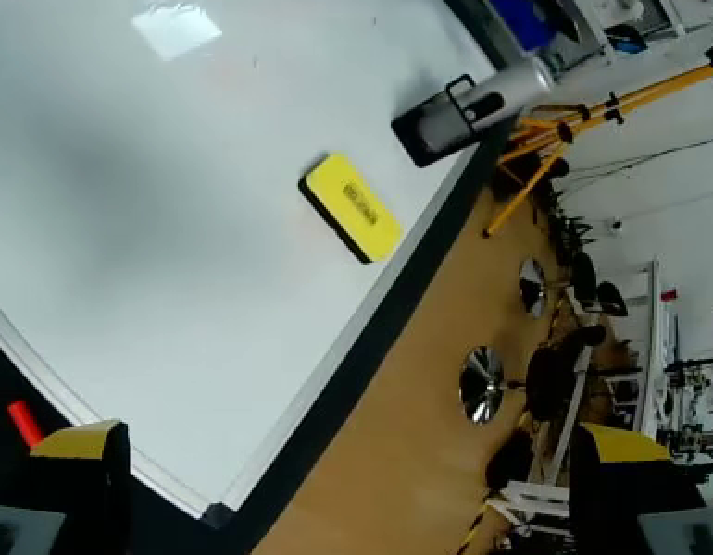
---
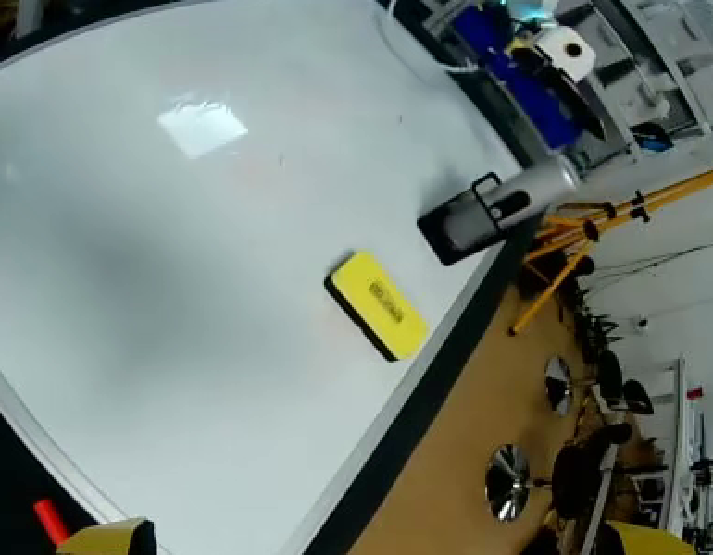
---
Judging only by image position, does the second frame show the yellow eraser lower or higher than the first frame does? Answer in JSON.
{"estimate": "lower"}
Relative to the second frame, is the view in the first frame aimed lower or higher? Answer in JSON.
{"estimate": "lower"}
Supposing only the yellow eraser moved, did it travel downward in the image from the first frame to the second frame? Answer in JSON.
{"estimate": "yes"}
